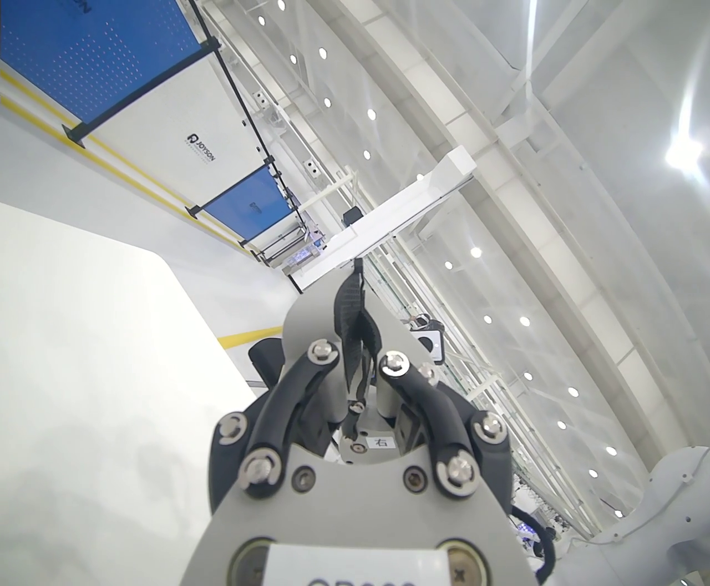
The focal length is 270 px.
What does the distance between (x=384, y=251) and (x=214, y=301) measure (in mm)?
4484

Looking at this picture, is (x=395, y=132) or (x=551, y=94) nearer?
(x=551, y=94)

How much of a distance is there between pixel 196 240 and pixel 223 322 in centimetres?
114.8

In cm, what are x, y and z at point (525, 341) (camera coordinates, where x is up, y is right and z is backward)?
(-88.2, 303.9, -482.9)

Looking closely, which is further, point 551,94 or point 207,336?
point 551,94

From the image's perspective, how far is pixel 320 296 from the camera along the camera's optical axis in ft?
0.37

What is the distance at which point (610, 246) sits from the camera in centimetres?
283.2

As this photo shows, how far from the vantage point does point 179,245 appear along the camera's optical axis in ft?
7.60

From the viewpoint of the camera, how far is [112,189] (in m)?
1.79

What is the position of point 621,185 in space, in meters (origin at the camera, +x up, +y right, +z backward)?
(1.034, 2.497, -2.356)

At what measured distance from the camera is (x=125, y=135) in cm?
189.1

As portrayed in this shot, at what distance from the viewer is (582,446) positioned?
188.28 inches

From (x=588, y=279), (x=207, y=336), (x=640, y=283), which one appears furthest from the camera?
(x=588, y=279)

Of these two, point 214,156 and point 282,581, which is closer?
point 282,581

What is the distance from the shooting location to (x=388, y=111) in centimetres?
413.2

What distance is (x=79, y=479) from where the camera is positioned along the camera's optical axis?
0.19 meters

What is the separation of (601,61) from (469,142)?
1528 mm

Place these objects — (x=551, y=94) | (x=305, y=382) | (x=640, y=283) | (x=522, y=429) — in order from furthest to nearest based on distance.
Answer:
(x=522, y=429) > (x=640, y=283) > (x=551, y=94) > (x=305, y=382)

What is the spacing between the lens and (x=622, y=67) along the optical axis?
177.3cm

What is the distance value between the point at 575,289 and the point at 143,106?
15.461 ft

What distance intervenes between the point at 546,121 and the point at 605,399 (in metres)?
4.14

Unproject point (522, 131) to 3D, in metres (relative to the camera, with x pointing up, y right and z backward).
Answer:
(1.876, 1.869, -2.955)

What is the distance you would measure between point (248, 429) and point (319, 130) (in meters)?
6.44
